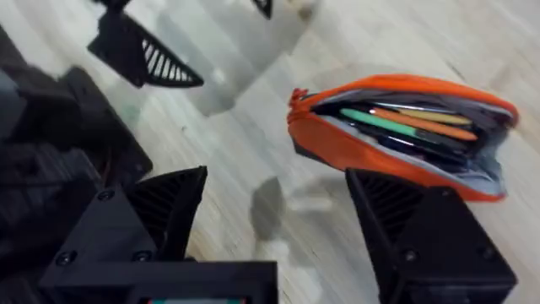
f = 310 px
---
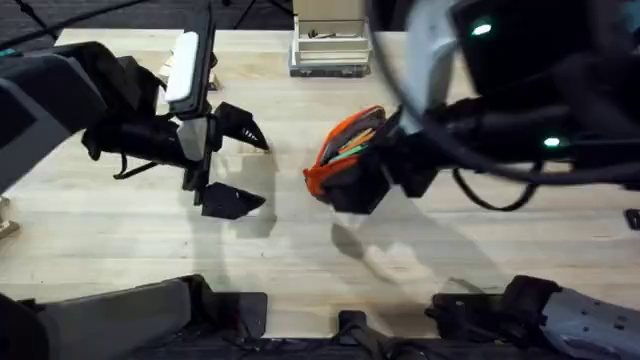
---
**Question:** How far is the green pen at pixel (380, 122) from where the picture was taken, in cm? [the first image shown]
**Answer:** 33.8

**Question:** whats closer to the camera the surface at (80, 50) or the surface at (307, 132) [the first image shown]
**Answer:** surface at (307, 132)

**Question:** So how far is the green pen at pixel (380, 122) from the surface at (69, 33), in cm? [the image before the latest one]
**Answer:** 48.3

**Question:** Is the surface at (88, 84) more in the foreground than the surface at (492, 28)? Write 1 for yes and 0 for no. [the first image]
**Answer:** 0

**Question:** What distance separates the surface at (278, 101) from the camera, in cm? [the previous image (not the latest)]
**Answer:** 41.0

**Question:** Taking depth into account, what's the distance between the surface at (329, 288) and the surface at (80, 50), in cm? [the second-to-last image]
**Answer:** 49.8

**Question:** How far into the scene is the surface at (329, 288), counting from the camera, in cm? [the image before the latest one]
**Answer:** 38.2

